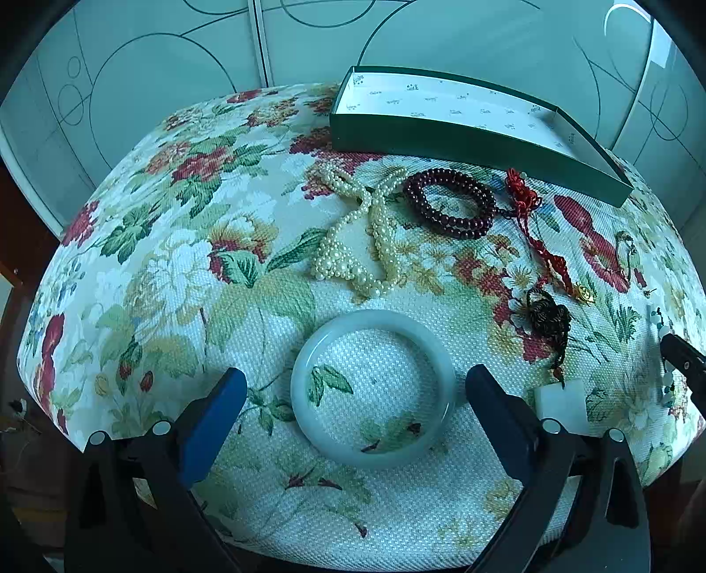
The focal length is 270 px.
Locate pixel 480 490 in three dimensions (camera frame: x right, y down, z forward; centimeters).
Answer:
(5.4, 8.5, 8.5)

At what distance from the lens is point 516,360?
0.12m

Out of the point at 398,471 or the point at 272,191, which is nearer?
the point at 398,471

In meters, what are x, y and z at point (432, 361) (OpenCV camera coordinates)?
(0.035, 0.030, 0.117)

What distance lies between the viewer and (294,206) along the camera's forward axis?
16.9 centimetres

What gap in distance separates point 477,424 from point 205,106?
0.53m

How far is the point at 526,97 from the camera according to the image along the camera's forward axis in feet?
0.87

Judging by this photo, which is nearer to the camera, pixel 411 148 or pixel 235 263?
pixel 235 263

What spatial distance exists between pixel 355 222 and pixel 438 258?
5.4 cm

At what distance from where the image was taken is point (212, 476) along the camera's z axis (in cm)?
8.9

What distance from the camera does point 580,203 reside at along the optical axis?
183 mm

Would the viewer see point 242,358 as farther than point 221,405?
Yes

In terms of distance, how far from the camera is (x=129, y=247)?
0.16 meters

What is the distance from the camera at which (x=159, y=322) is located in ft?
0.42

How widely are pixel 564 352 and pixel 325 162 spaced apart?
0.21 metres

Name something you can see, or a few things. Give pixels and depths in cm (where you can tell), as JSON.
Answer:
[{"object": "dark red bead bracelet", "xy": [450, 203]}, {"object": "gold charm", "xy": [584, 294], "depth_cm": 12.6}, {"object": "pearl necklace", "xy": [358, 238]}, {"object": "white block", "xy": [561, 399], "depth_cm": 9.9}, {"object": "pale jade bangle", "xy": [305, 375]}, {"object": "open green box", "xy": [463, 141], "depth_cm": 17.8}]

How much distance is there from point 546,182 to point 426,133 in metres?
0.13

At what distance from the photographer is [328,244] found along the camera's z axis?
146mm
